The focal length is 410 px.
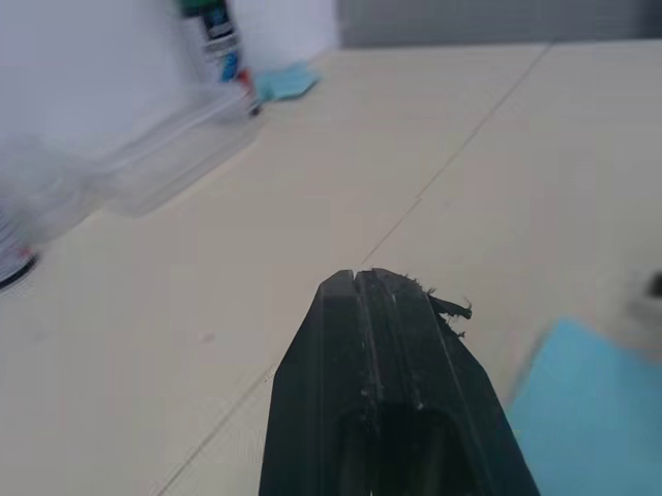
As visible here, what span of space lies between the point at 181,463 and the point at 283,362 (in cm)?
21.4

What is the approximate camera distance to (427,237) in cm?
34.3

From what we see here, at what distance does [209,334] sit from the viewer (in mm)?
311

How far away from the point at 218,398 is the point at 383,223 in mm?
200

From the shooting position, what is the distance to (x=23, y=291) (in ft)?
1.361

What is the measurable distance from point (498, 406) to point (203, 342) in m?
0.277

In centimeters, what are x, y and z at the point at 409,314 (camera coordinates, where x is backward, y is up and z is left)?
(-7.0, -1.2, -1.3)

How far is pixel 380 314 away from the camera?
0.071 metres

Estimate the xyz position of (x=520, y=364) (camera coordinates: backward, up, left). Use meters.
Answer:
(-0.237, -0.070, -0.111)

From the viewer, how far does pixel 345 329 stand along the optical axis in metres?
0.067

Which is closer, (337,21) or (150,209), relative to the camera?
(150,209)

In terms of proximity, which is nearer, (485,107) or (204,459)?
(204,459)

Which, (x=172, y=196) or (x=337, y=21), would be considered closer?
(x=172, y=196)

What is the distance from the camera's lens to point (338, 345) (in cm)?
6.4

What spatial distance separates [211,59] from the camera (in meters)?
0.573

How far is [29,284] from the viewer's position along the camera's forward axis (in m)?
0.424

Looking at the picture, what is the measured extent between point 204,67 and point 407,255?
44.0cm

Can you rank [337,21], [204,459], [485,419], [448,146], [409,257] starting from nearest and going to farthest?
[485,419] → [204,459] → [409,257] → [448,146] → [337,21]

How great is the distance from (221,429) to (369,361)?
221 mm

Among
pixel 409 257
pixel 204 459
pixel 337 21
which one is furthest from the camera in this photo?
pixel 337 21

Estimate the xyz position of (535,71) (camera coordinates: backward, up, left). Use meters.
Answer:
(-0.573, 0.247, -0.289)

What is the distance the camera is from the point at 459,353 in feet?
0.213

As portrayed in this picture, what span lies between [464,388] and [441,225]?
30.2 cm
